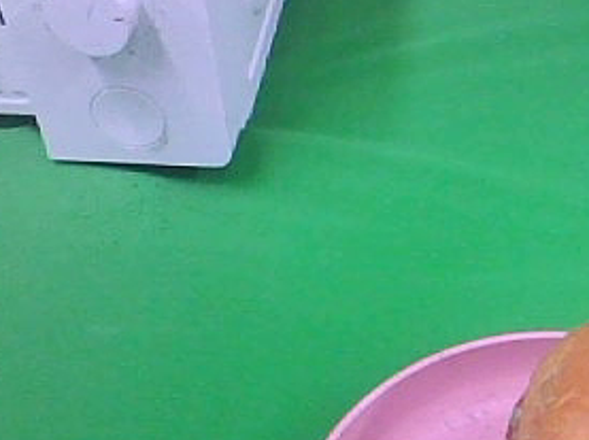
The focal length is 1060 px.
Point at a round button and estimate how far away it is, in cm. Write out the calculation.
Pixel: (124, 111)
Edges: (94, 117), (164, 117)
Size in the image = 164 - 94 = 70 px
Real size ~ 3.3 cm
Depth = focal length * real size / size in the image = 1060 * 3.3 / 70 = 50.0 cm
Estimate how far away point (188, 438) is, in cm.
44.3
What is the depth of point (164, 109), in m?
0.50
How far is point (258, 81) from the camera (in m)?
0.56
